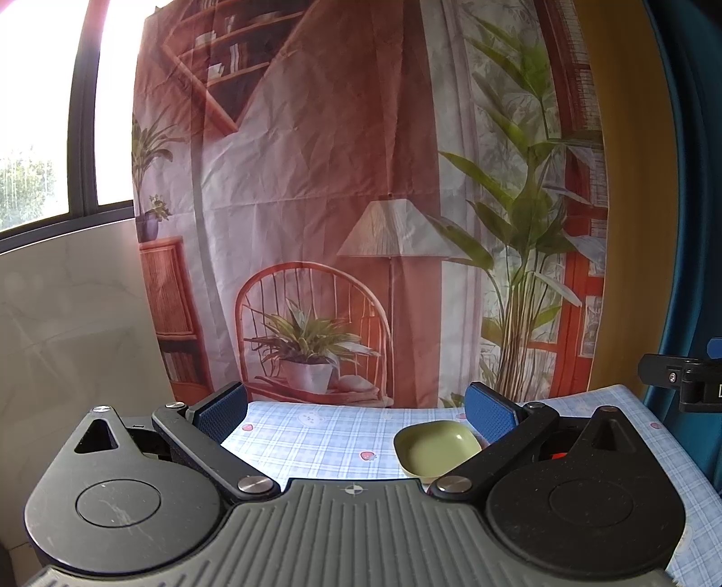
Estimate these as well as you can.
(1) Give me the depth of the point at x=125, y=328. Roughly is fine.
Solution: The point at x=125, y=328 sits about 0.97 meters away.
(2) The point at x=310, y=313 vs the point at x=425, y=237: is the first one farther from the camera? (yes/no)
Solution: Yes
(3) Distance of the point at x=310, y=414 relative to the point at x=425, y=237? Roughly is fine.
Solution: Close to 0.46 meters.
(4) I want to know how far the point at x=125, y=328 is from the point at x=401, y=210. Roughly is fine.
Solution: Close to 0.97 meters.
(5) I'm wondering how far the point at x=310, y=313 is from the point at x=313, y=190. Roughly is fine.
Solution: ~0.28 meters
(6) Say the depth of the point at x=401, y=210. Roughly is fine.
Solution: That's 0.68 meters.
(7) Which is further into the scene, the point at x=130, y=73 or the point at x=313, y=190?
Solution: Probably the point at x=130, y=73.
